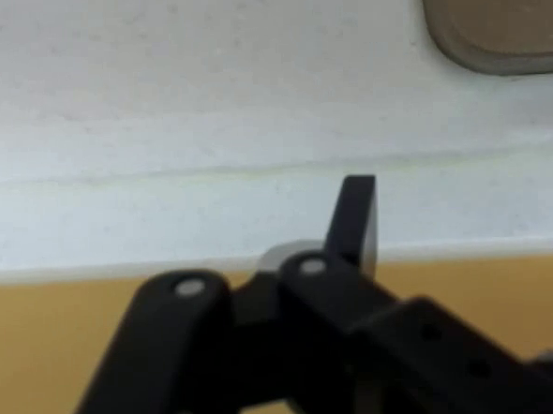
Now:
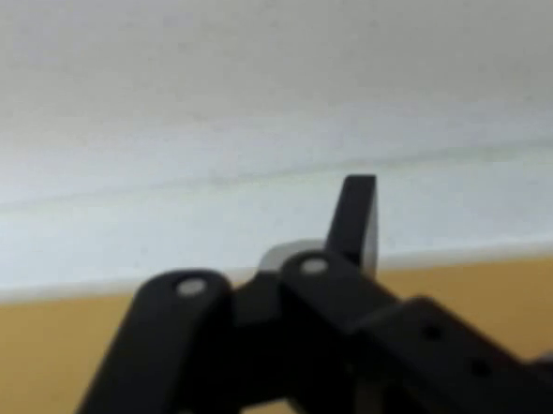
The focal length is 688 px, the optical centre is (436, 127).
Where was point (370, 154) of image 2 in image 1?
[236, 161]
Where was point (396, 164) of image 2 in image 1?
[261, 171]
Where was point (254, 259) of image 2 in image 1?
[118, 257]
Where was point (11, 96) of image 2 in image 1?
out of view
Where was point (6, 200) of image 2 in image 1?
out of view
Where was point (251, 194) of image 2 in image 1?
[121, 194]
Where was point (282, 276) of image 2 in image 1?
on the gripper
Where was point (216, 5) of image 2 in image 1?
[85, 14]
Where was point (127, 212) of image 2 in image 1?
out of view
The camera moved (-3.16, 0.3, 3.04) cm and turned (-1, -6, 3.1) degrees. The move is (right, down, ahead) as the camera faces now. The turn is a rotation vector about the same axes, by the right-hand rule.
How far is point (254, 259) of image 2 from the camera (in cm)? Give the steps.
Match in image 1: (118, 257)
Lens distortion: small
Corrected for the turn = (118, 257) rotated by (1, 6, -3.1) degrees = (209, 254)
Shift in x = 209 − 254 = -45 px
Pixels from centre = 209 − 436 = -227 px
Depth = (focal length × move right − pixels from centre × move ahead) ÷ shift = (688 × (-3.16) − (-227) × 3.04) ÷ (-45) = (-2174.08 − (-690.08)) ÷ (-45) = -1484 ÷ (-45) = 33.0 cm
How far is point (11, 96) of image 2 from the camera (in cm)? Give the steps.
Match in image 1: out of view, so can't triangulate
Estimated depth ≈ 31.4 cm
